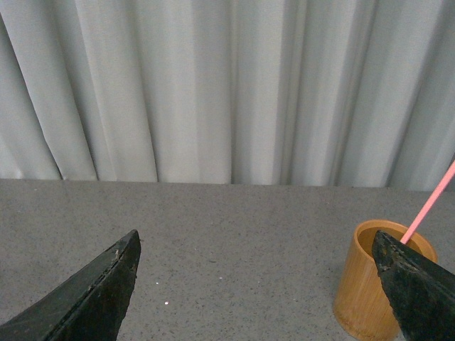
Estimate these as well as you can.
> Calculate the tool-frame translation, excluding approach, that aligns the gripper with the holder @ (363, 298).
right by 6 inches / down by 8 inches
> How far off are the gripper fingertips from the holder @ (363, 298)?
around 11 inches
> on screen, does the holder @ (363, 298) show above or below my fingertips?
below
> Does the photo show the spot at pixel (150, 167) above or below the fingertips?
above
